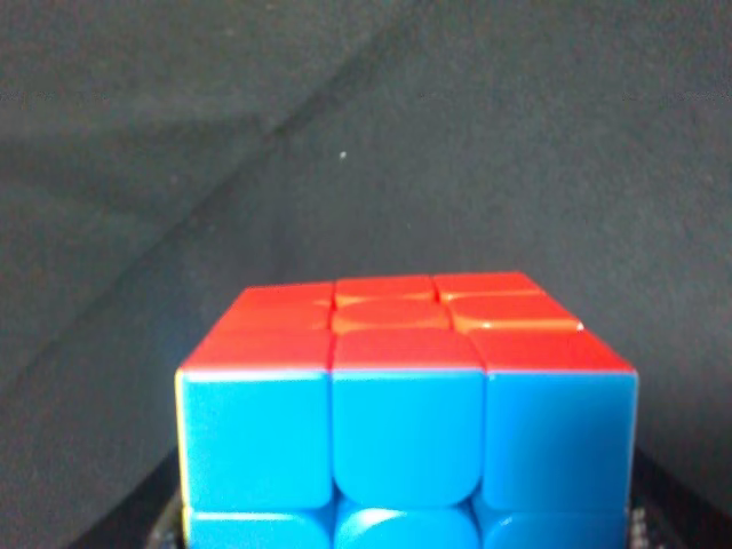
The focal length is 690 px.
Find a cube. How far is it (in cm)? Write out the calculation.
Position in the image: (407, 386)
Endpoints: (408, 329), (408, 508)
Apparent span = 508 - 329 = 179 px
Physical span ≈ 2.3 cm
Depth = focal length × physical span / apparent span = 690 × 2.3 / 179 = 8.9 cm
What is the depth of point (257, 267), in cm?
16.4
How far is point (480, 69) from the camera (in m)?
0.15
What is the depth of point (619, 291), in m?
0.17
